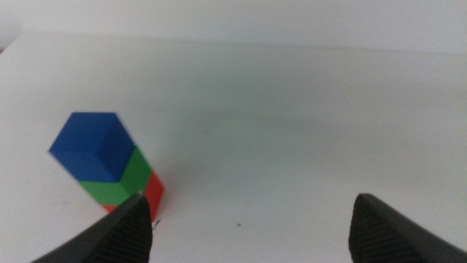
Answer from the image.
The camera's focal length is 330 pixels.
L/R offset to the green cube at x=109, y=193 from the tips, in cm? 13.7 centimetres left
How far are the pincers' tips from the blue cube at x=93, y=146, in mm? 223 millimetres
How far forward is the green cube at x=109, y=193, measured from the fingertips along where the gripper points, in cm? 20.6 centimetres
